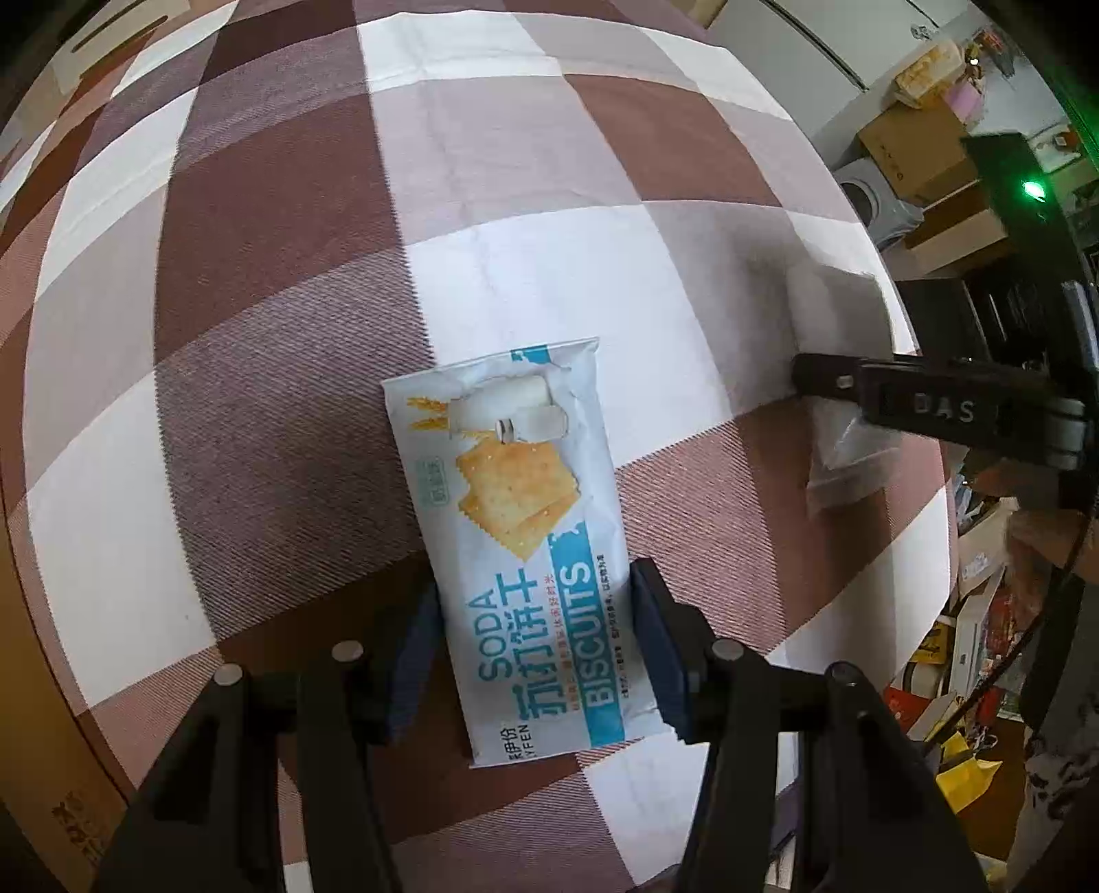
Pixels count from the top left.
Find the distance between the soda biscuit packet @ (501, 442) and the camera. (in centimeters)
~11.2 cm.
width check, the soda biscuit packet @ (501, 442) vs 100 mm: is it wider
No.
